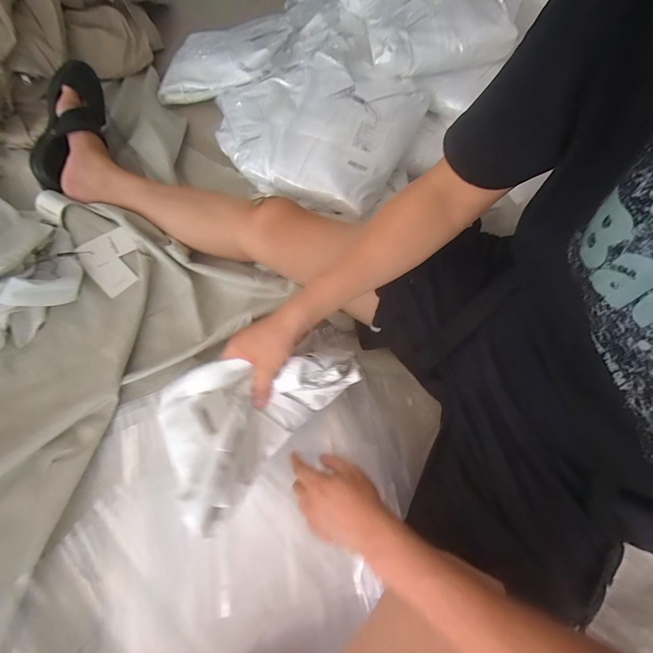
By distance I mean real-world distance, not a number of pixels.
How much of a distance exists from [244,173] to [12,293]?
0.462 metres

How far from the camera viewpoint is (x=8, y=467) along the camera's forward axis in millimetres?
505

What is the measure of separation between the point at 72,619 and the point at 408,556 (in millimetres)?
469

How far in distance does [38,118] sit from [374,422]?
3.404 feet

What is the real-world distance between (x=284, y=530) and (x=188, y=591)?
0.150 m

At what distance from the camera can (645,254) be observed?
22.9 cm

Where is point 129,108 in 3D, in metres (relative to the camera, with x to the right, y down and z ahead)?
(-0.492, -0.544, 0.804)

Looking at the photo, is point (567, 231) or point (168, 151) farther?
point (168, 151)

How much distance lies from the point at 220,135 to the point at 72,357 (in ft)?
1.897

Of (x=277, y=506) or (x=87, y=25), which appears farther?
(x=87, y=25)

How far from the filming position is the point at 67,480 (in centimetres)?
50.1

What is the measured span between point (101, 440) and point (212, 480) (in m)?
0.273

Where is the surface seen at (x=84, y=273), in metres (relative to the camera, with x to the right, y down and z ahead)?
(-0.480, -0.105, 0.639)

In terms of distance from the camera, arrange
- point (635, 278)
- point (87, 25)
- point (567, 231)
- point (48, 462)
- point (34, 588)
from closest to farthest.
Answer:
point (635, 278) → point (567, 231) → point (34, 588) → point (48, 462) → point (87, 25)

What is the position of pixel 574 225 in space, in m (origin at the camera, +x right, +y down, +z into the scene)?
(0.224, -0.091, 0.292)

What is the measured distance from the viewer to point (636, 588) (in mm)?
460

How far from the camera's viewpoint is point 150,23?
2.770ft

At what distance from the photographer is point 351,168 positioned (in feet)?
1.987

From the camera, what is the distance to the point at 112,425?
0.543m

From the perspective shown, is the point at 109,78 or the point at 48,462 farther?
the point at 109,78

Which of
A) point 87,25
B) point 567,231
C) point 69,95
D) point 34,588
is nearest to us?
point 567,231

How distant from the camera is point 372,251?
43.1cm

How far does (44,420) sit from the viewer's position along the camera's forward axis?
1.722ft
